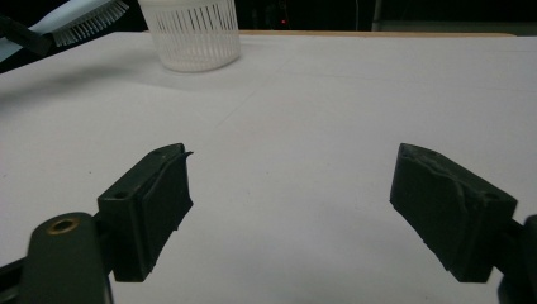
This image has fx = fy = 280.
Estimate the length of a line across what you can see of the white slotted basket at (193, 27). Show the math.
Real span ~ 11.4 cm
Opposite edges: (152, 36), (237, 36)
Span in the image = 237 - 152 = 85 px
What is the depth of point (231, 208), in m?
0.181
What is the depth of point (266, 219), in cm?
17.1
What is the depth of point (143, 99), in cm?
33.3
